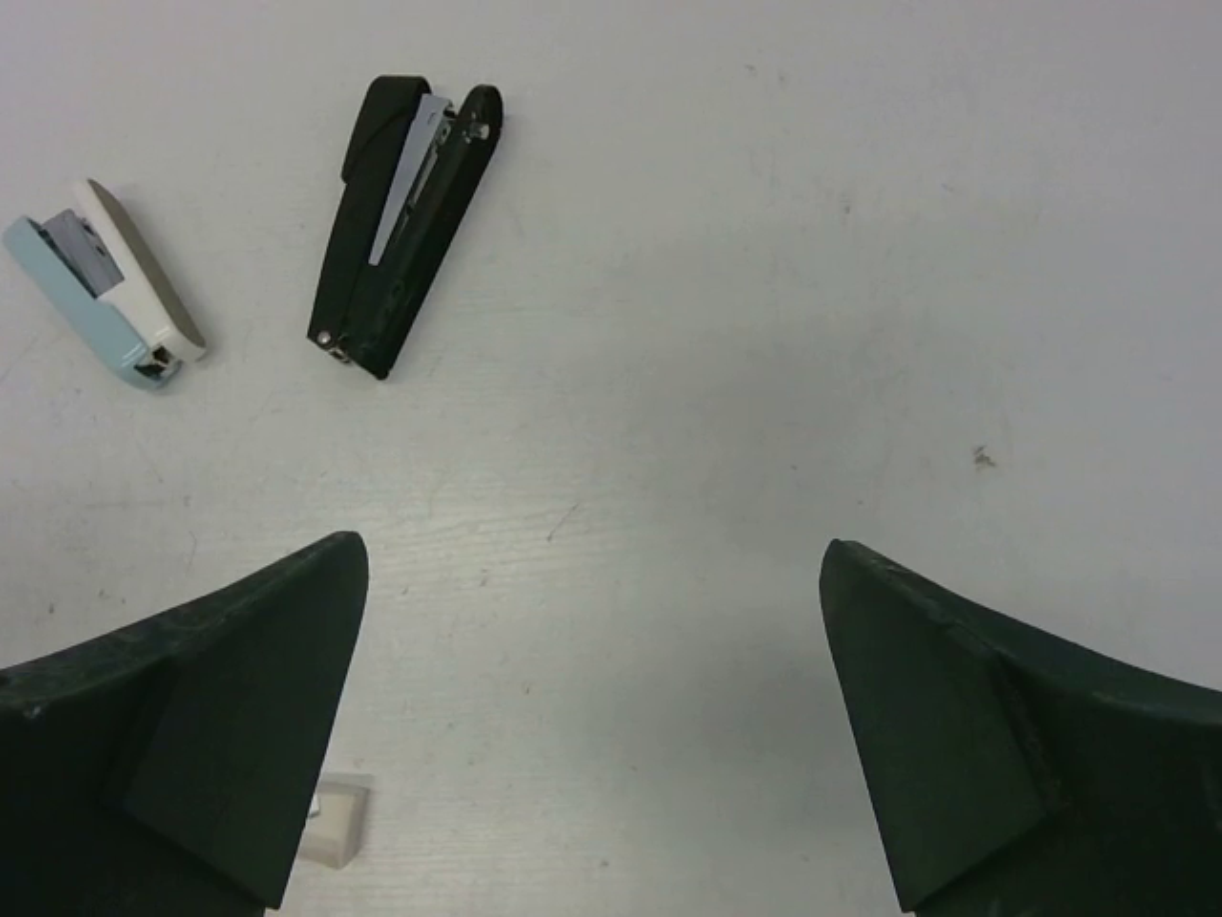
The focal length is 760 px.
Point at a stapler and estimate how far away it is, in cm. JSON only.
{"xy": [417, 157], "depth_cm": 36.0}
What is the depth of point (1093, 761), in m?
0.07
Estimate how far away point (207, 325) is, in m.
0.37
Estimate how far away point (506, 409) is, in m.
0.36
